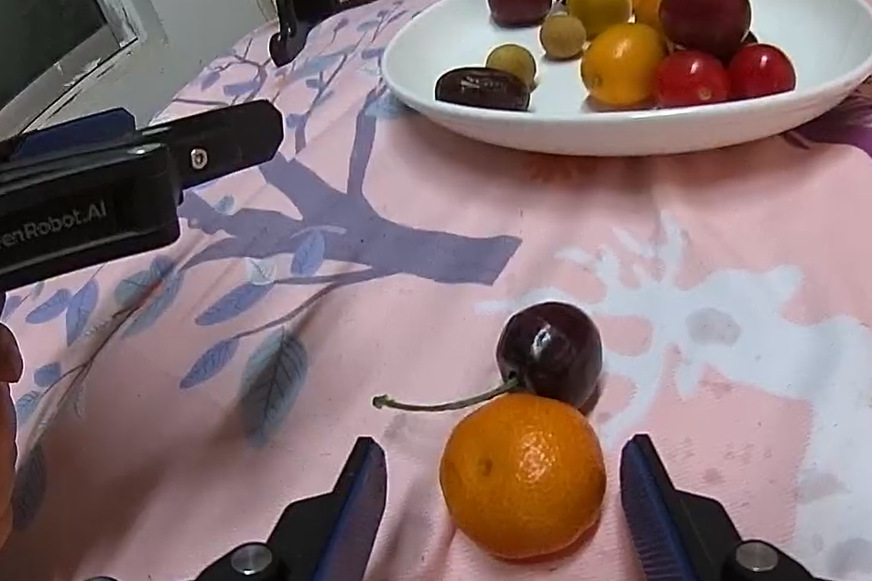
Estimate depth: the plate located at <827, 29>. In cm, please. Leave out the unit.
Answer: 23.5
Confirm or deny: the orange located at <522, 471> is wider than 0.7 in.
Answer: Yes.
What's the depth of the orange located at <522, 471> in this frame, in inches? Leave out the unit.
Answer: 4.5
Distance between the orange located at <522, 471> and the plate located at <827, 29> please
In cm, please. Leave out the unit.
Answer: 27.2
